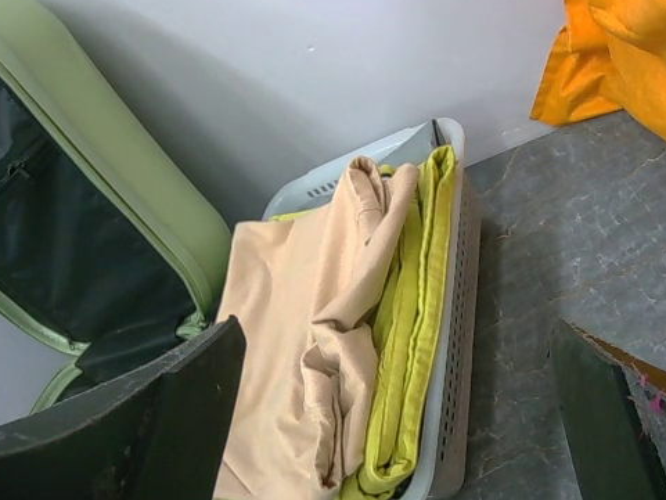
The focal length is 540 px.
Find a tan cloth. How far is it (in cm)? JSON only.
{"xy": [305, 277], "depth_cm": 47.6}
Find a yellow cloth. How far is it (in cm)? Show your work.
Pixel: (407, 326)
Opposite edges: (375, 321), (440, 335)
Size in pixels = √((440 - 375)² + (335 - 321)²) = 66 px
Real size ≈ 4.7 cm
Depth = focal length × real size / size in pixels = 540 × 4.7 / 66 = 38.5 cm
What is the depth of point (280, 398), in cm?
40.1
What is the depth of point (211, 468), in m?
0.12
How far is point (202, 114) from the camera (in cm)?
61.7
